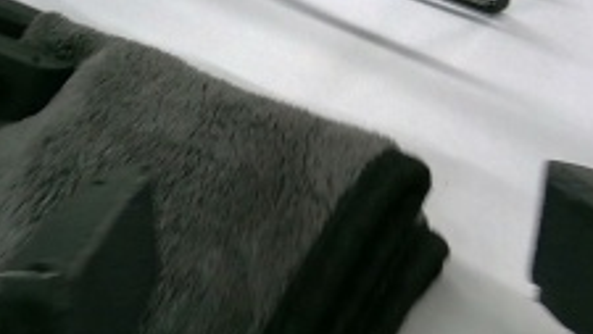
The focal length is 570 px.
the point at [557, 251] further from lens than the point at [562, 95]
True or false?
false

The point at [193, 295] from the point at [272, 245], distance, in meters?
0.020 meters

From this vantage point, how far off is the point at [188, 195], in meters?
0.134 meters

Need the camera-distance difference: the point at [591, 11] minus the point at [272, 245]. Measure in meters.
0.049 meters

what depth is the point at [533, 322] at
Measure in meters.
0.125 meters

